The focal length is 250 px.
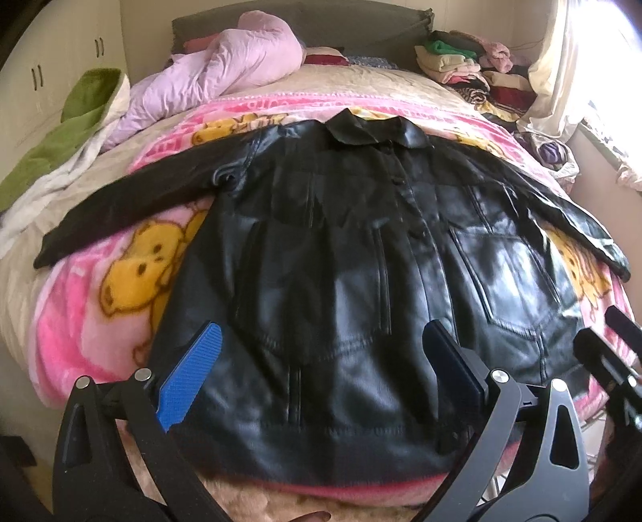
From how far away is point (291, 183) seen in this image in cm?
30.5

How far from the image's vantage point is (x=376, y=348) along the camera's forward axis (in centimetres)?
17.4

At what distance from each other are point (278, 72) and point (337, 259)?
40.47 inches

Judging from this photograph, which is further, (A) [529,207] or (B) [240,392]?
(A) [529,207]

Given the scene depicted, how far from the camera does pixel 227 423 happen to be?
12.7 centimetres

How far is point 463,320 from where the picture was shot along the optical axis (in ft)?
0.611

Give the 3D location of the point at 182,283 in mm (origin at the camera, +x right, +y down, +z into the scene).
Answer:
(-118, 23, 188)

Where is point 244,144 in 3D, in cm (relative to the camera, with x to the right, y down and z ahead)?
(-11.4, -16.6, 33.1)

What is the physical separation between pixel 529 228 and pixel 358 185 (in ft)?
0.860

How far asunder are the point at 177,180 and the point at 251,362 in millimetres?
257

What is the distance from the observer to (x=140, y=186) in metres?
0.282

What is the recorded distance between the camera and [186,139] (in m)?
0.420

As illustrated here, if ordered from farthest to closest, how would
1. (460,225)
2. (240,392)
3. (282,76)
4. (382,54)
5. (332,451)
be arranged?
(382,54), (282,76), (460,225), (240,392), (332,451)

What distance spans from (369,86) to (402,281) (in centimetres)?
100.8

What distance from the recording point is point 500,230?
273 millimetres

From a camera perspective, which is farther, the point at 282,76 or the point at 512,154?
the point at 282,76

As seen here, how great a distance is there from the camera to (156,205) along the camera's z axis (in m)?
0.271

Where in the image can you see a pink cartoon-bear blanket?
(92,321)
